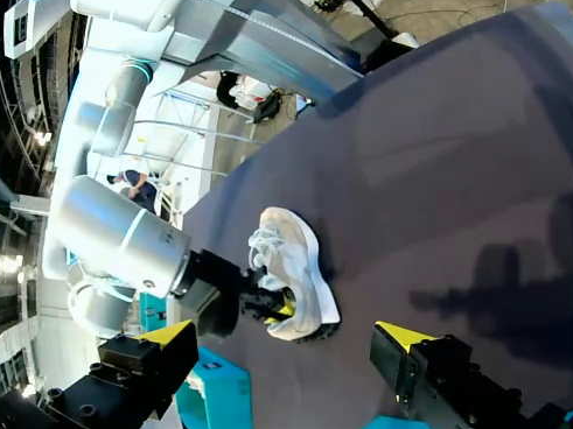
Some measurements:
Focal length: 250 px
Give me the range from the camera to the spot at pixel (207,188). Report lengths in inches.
121.2 in
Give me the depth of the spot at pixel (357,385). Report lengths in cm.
33.9 cm
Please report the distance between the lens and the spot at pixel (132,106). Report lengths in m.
0.512 m
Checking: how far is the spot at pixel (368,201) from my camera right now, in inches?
16.1 in
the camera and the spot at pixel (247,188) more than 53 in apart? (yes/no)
no
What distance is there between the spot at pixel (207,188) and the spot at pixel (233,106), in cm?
109.6 cm
